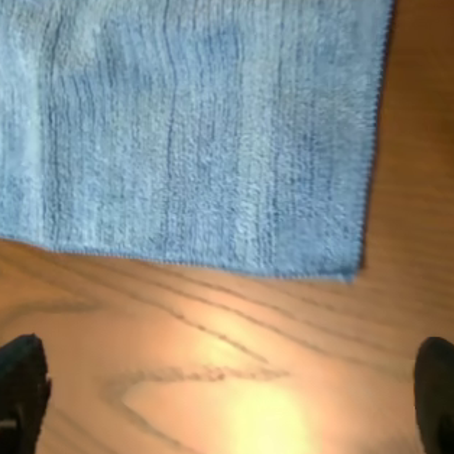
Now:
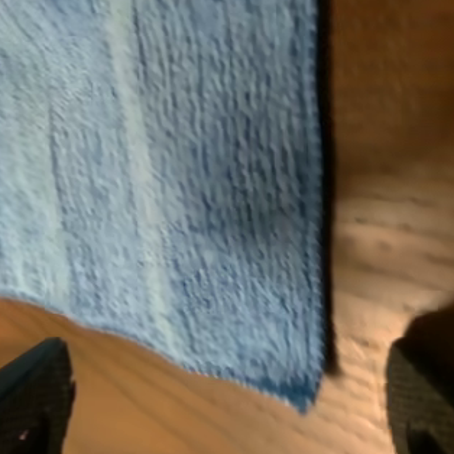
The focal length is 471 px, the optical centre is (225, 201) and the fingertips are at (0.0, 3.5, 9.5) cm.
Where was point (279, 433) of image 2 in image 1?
[321, 314]
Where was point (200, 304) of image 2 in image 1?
[284, 228]
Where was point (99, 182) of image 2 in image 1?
[205, 158]
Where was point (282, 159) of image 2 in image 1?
[355, 144]
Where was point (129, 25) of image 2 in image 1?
[274, 66]
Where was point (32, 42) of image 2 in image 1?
[171, 65]
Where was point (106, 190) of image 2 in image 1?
[210, 163]
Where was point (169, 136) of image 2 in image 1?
[289, 127]
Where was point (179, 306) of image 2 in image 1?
[268, 229]
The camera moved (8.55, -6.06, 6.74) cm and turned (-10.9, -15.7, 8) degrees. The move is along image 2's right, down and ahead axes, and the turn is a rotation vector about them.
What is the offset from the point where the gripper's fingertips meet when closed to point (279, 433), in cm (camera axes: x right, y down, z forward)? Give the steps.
Match in image 1: (321, 314)
Lens distortion: small
Without the rotation = (321, 314) rotated by (10.9, 15.7, -8) degrees = (473, 204)
Disparity in y = 204 − 433 = -229 px
Pixels from centre = 204 − 201 = 3 px
Depth = (focal length × move down − pixels from centre × move ahead) ÷ disparity = (471 × (-6.06) − 3 × 6.74) ÷ (-229) = (-2854.26 − 20.22) ÷ (-229) = -2874.48 ÷ (-229) = 12.6 cm
Right of the camera = (x − centre x) × depth ÷ focal length = (279 − 225) × 12.6 ÷ 471 = 1.4 cm
Down from the camera = (y − centre y) × depth ÷ focal length = (433 − 201) × 12.6 ÷ 471 = 6.2 cm
Offset = (right, down, depth) − fingertips = (1.4, 6.2, 12.6) − (0.0, 3.5, 9.5) = (1.4, 2.7, 3.1) cm
Between the fingers? no
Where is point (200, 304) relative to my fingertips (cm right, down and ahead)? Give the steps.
Match in image 1: (284, 228)
Lens distortion: small
Without the rotation = (284, 228) rotated by (10.9, 15.7, -8) degrees = (422, 117)
Disparity in x = 422 − 200 = 222 px
Pixels from centre = 422 − 225 = 197 px
Depth = (focal length × move right − pixels from centre × move ahead) ÷ disparity = (471 × 8.55 − 197 × 6.74) ÷ 222 = (4027.05 − 1327.78) ÷ 222 = 2699.27 ÷ 222 = 12.2 cm
Right of the camera = (x − centre x) × depth ÷ focal length = (200 − 225) × 12.2 ÷ 471 = -0.6 cm
Down from the camera = (y − centre y) × depth ÷ focal length = (304 − 201) × 12.2 ÷ 471 = 2.7 cm
Offset = (right, down, depth) − fingertips = (-0.6, 2.7, 12.2) − (0.0, 3.5, 9.5) = (-0.6, -0.8, 2.7) cm
Between the fingers? no
